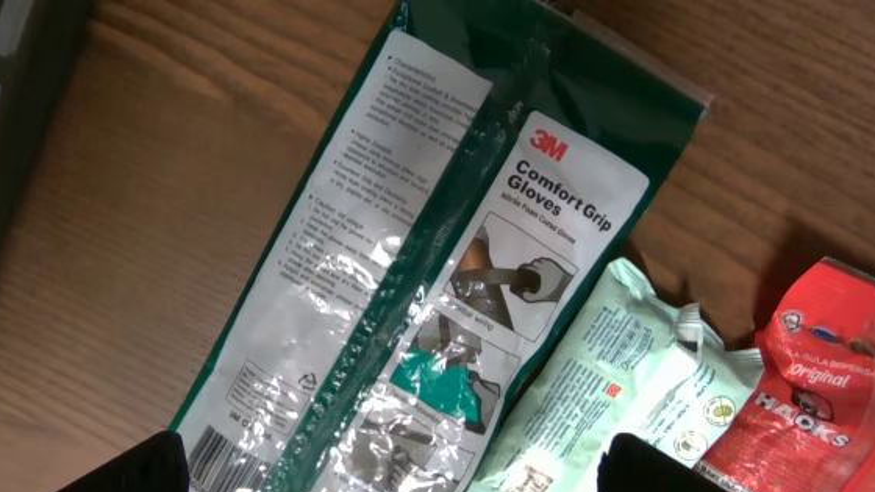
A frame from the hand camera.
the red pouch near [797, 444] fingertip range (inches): 8.0
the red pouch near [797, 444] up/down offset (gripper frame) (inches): 3.1 down
